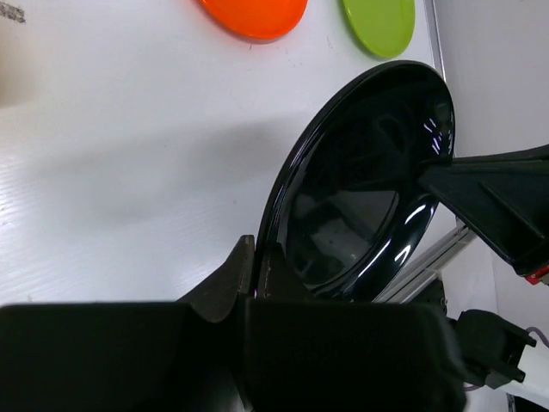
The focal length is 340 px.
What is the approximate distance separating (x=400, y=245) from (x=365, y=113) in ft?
0.338

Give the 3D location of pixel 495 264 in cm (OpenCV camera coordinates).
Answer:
(45.0, 11.9, 68.2)

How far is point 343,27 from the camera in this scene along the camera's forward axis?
427mm

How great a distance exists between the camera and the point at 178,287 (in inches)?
12.22

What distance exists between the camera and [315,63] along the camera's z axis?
400 millimetres

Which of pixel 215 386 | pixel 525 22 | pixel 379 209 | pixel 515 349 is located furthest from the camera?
pixel 525 22

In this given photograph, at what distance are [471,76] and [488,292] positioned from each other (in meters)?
0.426

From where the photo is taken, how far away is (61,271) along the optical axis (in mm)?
255

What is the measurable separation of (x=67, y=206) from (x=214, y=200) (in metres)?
0.124

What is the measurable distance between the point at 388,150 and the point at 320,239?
0.066 metres

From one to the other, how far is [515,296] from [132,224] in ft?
2.423

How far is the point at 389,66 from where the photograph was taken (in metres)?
0.151

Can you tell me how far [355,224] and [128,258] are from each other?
192 millimetres

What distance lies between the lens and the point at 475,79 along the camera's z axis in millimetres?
591

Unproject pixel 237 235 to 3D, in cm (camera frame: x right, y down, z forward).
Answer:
(-3.8, 3.0, 34.5)

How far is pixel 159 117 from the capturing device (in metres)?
0.295

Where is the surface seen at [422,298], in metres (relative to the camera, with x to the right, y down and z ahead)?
(0.234, 0.146, 0.530)

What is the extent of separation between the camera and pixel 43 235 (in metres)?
0.248

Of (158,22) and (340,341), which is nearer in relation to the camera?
(340,341)

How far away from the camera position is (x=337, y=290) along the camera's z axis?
21.1cm

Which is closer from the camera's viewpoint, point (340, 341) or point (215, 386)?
point (340, 341)

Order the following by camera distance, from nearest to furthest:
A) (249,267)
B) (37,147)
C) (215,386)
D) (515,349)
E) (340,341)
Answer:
1. (340,341)
2. (215,386)
3. (249,267)
4. (37,147)
5. (515,349)

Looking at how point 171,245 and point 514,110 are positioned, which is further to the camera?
point 514,110
